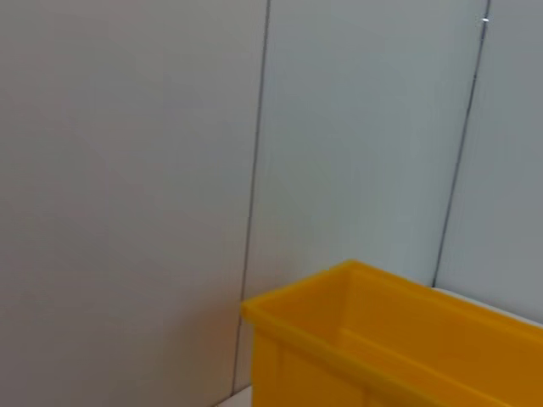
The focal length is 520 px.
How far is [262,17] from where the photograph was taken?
1.152ft

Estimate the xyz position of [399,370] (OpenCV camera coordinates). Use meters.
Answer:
(0.104, 0.130, 0.407)

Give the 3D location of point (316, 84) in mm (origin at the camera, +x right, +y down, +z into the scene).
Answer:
(41, -97, 414)

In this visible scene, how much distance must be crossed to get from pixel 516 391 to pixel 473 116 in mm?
403

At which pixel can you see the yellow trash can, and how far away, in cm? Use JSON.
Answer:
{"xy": [382, 340], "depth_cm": 41.5}

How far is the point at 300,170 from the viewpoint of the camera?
426 millimetres

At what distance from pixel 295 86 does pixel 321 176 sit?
0.296ft

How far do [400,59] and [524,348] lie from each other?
0.286 meters

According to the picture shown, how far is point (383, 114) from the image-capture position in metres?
0.506

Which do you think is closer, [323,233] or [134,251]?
[134,251]

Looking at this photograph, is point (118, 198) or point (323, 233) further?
point (323, 233)

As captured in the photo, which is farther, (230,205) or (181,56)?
(230,205)

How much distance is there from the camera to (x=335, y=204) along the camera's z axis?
0.482m

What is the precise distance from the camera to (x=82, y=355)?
31.1 cm

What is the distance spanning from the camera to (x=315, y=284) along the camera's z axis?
0.388 m

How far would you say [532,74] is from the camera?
617 mm

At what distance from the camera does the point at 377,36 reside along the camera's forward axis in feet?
1.517

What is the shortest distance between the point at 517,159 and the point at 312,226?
329 millimetres
